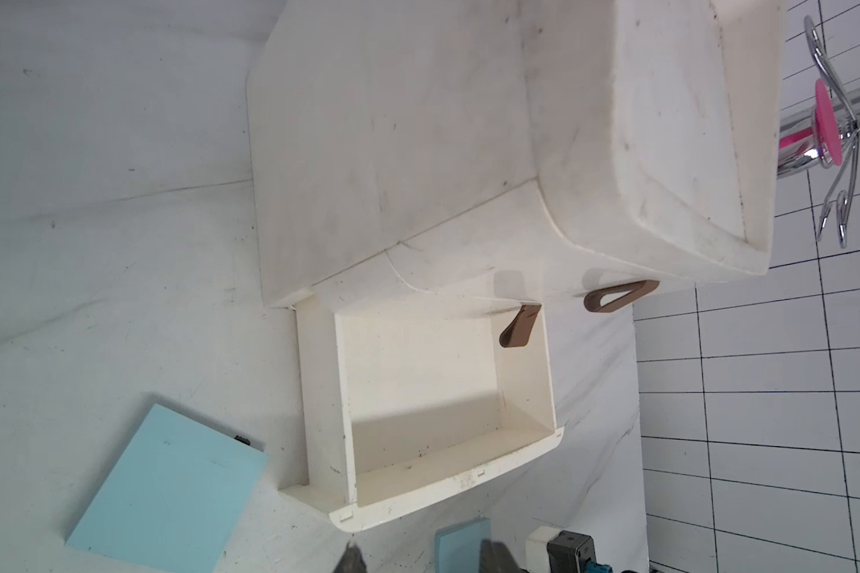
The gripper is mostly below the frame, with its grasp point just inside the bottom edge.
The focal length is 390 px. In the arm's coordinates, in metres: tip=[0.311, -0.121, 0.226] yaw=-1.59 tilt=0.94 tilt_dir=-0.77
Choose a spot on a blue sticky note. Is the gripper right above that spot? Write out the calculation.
Blue sticky note: at (165, 510)
Going straight down, the gripper lands at: (195, 468)
Error right in the picture ≈ -0.015 m
Error up in the picture ≈ -0.021 m
Picture right, in the arm's axes = (cos(yaw), sin(yaw)) = (cos(-1.59), sin(-1.59)) = (-0.019, -1.000)
Picture up, in the arm's axes = (-sin(yaw), cos(yaw)) = (1.000, -0.019)
Move = error right · picture right + error up · picture up = -0.015 · (-0.019, -1.000) + (-0.021) · (1.000, -0.019) = (-0.021, 0.015) m
New position = tip + move = (0.311, -0.121) + (-0.021, 0.015) = (0.290, -0.106) m
Length of the move = √((-0.021)² + 0.015²) = 0.026 m
Lined up (within 0.02 m)? 0.026 ≥ 0.02, so no
